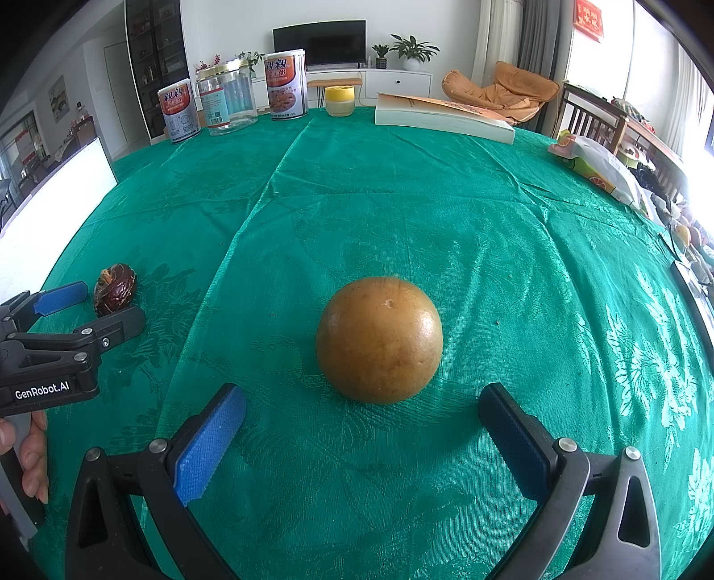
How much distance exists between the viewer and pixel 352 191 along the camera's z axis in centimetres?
20.5

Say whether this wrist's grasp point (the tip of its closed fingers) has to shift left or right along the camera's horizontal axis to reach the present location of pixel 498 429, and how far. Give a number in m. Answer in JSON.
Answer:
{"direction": "right", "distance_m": 0.050}

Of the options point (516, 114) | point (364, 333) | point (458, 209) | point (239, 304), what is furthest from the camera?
point (516, 114)

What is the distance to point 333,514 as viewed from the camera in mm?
82

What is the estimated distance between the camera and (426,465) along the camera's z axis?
9.4cm

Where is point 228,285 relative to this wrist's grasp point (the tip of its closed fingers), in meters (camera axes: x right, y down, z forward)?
(-0.079, -0.049, 0.019)

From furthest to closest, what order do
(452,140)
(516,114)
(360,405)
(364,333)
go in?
(516,114) → (452,140) → (360,405) → (364,333)

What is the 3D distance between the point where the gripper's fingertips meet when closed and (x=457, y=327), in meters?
0.05

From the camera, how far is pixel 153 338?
0.415 ft

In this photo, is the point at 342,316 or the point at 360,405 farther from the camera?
the point at 360,405

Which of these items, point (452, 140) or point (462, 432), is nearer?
point (462, 432)

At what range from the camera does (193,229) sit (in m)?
0.18

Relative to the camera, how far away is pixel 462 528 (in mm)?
76

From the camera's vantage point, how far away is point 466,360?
121mm

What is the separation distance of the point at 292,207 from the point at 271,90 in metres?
0.30

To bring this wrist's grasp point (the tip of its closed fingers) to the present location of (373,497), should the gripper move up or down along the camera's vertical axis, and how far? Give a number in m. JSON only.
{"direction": "down", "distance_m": 0.036}

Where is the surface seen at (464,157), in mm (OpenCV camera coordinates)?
(114, -164, 256)

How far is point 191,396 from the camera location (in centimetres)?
10.8

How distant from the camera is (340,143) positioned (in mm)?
271

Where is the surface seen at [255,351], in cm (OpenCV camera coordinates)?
(-5.0, 2.2, 12.4)

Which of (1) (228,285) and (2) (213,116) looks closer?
(1) (228,285)

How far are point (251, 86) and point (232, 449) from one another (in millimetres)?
489

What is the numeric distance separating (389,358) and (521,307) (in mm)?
100

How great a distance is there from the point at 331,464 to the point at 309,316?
0.07 m

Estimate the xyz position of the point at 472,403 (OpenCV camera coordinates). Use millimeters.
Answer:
(49, 42, 108)

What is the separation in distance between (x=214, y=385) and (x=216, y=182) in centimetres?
21.4

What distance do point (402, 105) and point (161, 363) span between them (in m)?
0.41
